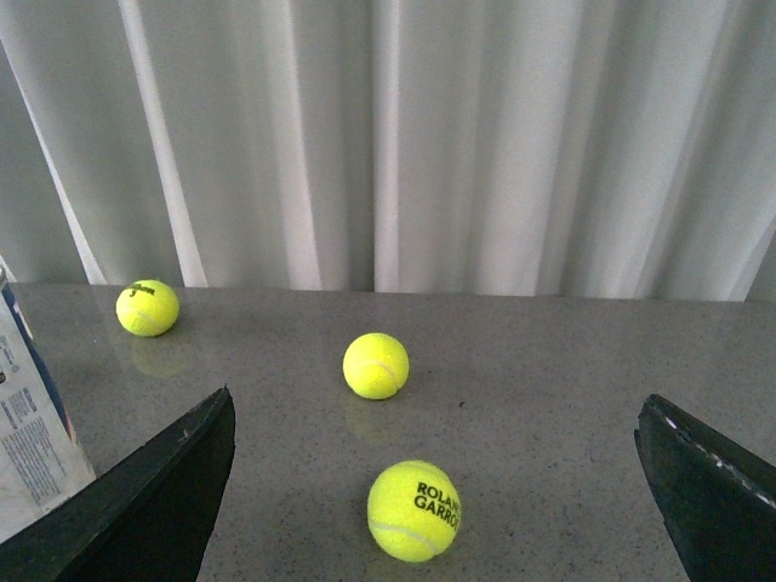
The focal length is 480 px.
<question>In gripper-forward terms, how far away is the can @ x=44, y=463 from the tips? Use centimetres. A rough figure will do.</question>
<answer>13</answer>
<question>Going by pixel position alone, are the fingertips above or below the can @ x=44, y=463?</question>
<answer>above</answer>
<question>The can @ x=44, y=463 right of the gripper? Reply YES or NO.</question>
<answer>NO</answer>
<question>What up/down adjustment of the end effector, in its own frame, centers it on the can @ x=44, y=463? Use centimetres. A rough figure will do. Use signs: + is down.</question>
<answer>17</answer>
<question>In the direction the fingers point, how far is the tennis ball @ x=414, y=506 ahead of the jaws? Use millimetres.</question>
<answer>136</answer>
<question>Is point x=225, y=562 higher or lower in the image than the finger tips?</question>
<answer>lower</answer>
